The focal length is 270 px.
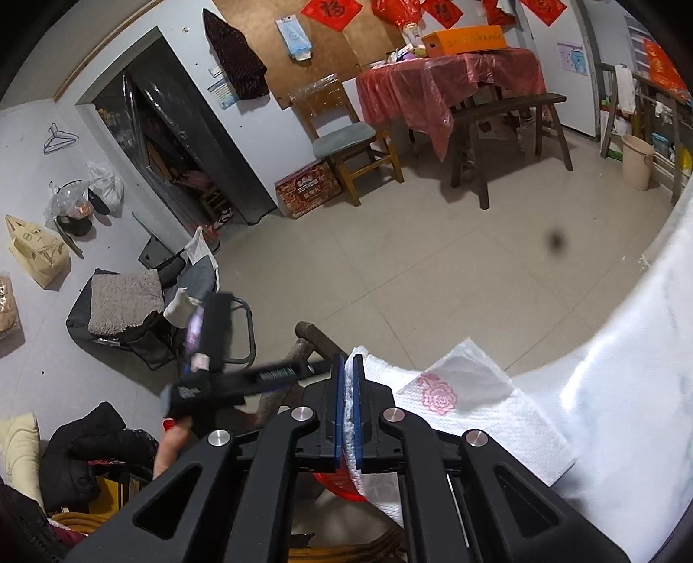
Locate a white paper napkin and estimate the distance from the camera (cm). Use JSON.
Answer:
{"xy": [471, 416], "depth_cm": 12.7}

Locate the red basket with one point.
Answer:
(336,485)

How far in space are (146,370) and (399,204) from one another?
5.430ft

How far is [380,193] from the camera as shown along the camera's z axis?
1.593 m

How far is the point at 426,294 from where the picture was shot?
1031 mm

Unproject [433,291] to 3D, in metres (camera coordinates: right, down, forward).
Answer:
(0.336, -0.003, 1.018)

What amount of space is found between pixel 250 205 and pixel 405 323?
1.726 metres

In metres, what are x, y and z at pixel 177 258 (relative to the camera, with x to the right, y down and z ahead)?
(-0.940, -0.186, 1.238)

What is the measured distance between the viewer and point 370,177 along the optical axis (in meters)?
1.780

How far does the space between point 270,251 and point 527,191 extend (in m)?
1.693

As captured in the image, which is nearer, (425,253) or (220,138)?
(425,253)

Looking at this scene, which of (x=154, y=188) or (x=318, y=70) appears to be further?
(x=154, y=188)

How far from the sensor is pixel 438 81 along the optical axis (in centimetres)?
86.4

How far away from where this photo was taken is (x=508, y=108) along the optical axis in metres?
0.972

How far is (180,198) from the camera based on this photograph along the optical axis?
7.291 ft

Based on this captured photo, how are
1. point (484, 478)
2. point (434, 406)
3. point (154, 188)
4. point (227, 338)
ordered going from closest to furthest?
point (484, 478), point (434, 406), point (227, 338), point (154, 188)

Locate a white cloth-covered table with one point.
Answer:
(627, 390)

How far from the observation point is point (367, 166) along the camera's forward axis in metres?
1.634

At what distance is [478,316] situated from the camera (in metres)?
0.858

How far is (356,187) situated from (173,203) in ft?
5.876
